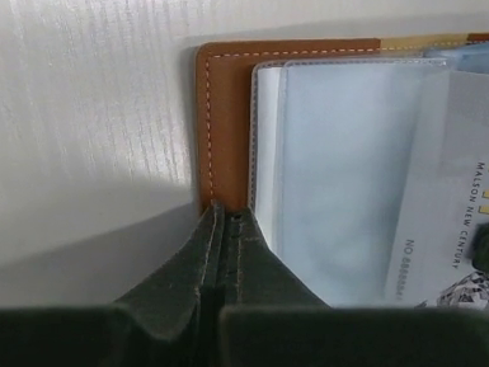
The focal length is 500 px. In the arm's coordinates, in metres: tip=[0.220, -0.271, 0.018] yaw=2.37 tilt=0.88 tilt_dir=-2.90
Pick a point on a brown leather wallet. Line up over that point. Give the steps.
Brown leather wallet: pixel (224, 62)
Going straight down, the gripper lands at: (223, 214)
Offset right in the picture: about -0.003 m
Offset up in the picture: about 0.046 m
Picture right, in the arm's axes = (cos(yaw), sin(yaw)) = (cos(2.37), sin(2.37)) = (-0.717, 0.697)
Picture up, in the arm's axes = (-sin(yaw), cos(yaw)) = (-0.697, -0.717)
Move = offset right * picture right + offset up * picture up = -0.003 * (-0.717, 0.697) + 0.046 * (-0.697, -0.717) = (-0.030, -0.035) m
Goal = tip + move = (0.220, -0.271) + (-0.030, -0.035) = (0.190, -0.306) m
Length of the move = sqrt((-0.030)^2 + (-0.035)^2) = 0.046 m
Lined up before the move (within 0.02 m)? 0.046 >= 0.02, so no
